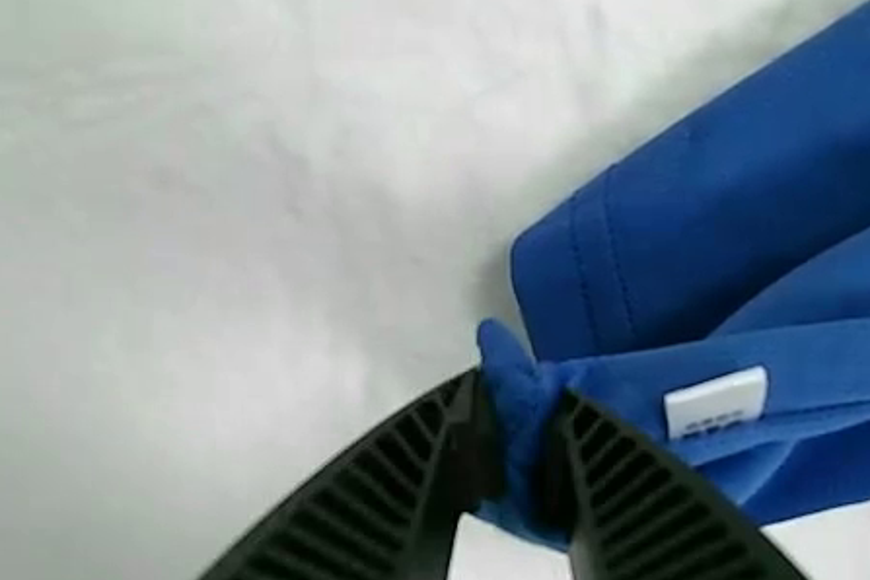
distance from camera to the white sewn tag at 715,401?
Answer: 14 centimeters
